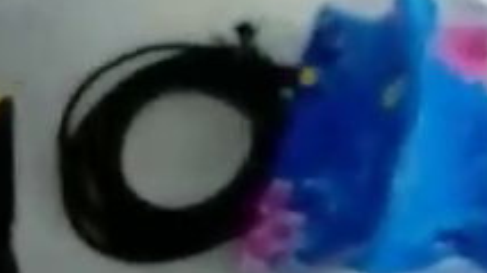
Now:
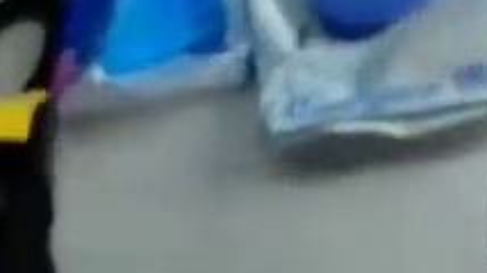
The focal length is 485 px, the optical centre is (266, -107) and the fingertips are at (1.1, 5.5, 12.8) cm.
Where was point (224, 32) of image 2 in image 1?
out of view
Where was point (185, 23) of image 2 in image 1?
[460, 199]
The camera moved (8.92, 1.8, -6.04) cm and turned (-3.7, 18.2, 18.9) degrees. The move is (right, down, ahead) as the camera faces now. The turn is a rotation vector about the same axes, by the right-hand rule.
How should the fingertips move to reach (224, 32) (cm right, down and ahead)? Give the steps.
In image 1: out of view, so can't triangulate
Estimated depth: about 21.4 cm
Right of the camera: about -1.9 cm
Down from the camera: about 6.4 cm
From the fingertips = (right, down, depth) - fingertips = (-1.9, 6.4, 21.4) - (1.1, 5.5, 12.8) = (-3.0, 0.9, 8.6) cm
Is that point where the fingertips would close? no
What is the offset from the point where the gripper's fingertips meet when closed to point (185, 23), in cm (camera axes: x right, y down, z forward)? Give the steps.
In image 1: (460, 199)
Lens distortion: too large to triangulate
Estimated depth: about 22.3 cm
Right of the camera: about -3.9 cm
Down from the camera: about 6.2 cm
From the fingertips = (right, down, depth) - fingertips = (-3.9, 6.2, 22.3) - (1.1, 5.5, 12.8) = (-5.0, 0.7, 9.5) cm
Is that point where the fingertips would close? no
